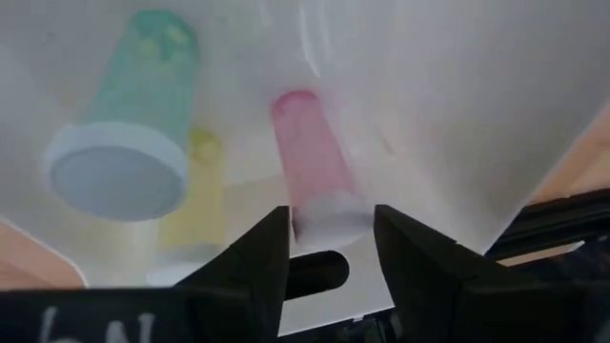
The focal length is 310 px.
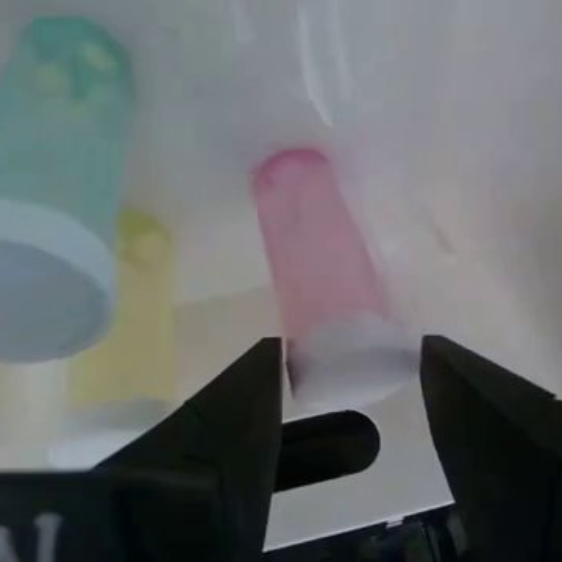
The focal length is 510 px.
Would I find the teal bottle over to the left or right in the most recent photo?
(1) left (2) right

1

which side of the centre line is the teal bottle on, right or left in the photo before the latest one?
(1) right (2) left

2

